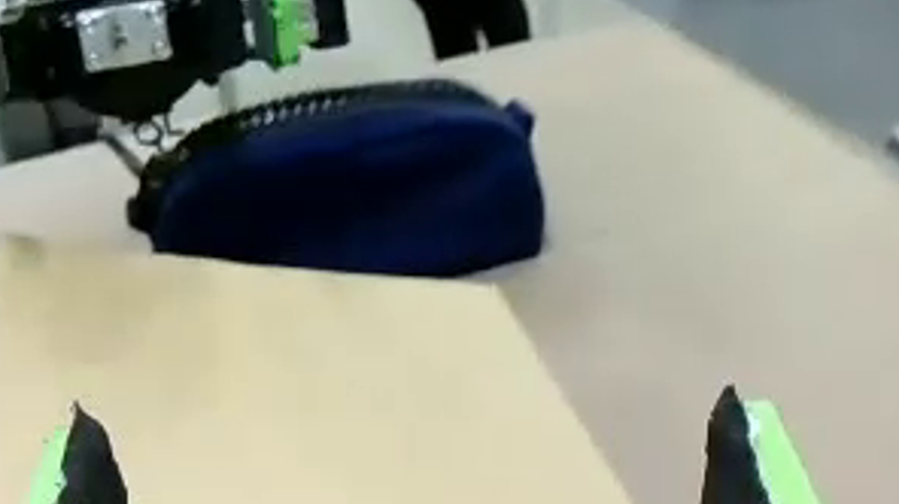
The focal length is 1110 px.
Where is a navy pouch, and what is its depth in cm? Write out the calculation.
Pixel: (378, 177)
Endpoints: (141, 177), (539, 177)
Span in pixels = 539 − 141 = 398 px
Real span ≈ 20.5 cm
Distance from the camera = focal length × real span ÷ span in pixels = 1110 × 20.5 ÷ 398 = 57.2 cm
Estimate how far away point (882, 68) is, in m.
2.773
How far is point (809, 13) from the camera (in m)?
3.240
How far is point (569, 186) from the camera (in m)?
0.655
